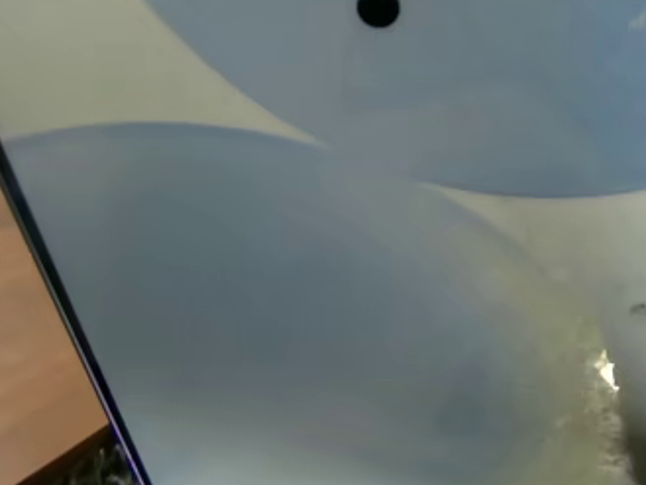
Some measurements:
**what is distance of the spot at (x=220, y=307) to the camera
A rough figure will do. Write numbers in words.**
Seven centimetres.

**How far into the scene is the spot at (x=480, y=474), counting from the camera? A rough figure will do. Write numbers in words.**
Eight centimetres.

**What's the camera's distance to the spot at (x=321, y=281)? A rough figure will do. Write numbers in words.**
Seven centimetres.

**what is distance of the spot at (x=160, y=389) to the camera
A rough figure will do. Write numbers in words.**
Eight centimetres.

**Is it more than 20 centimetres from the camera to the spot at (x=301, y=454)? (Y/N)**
N.

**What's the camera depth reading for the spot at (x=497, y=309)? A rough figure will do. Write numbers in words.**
Seven centimetres.

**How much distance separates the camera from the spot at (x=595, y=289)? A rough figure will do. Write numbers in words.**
Six centimetres.

